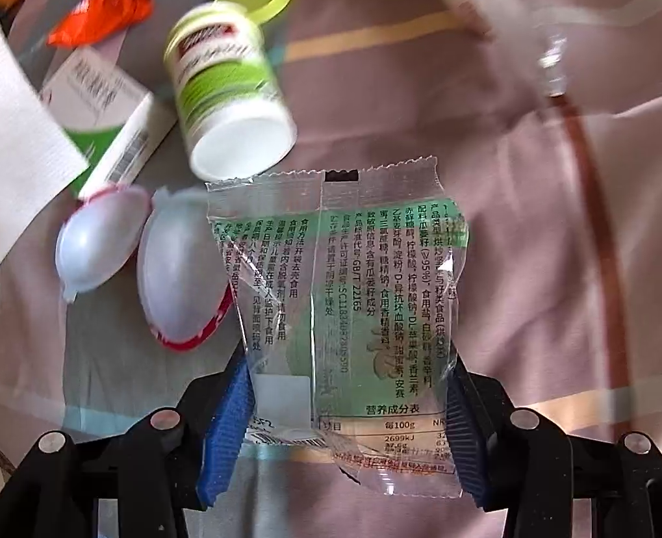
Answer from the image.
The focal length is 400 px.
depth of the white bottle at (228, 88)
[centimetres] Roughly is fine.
15 centimetres
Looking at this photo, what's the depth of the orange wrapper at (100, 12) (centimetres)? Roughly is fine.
22 centimetres
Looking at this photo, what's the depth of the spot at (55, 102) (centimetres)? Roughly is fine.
22 centimetres
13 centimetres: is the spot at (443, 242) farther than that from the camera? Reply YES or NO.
NO
